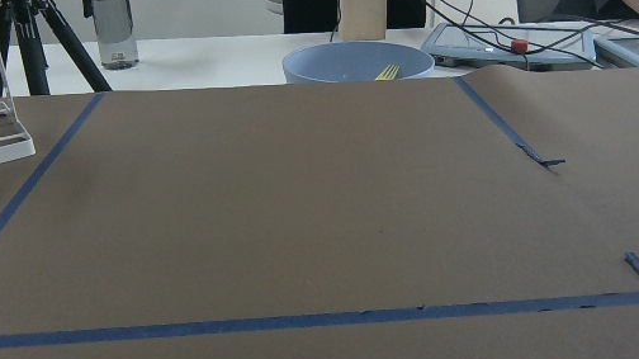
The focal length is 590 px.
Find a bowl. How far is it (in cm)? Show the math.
Position in the image: (353, 60)
Endpoints: (283, 66), (429, 56)
Size in pixels = sqrt((429 - 283)^2 + (66 - 56)^2) = 146 px
Physical size ≈ 19.5 cm
Depth = focal length * physical size / size in pixels = 590 * 19.5 / 146 = 78.8 cm
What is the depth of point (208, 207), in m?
0.42
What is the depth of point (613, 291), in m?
0.33
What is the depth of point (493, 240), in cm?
37.7
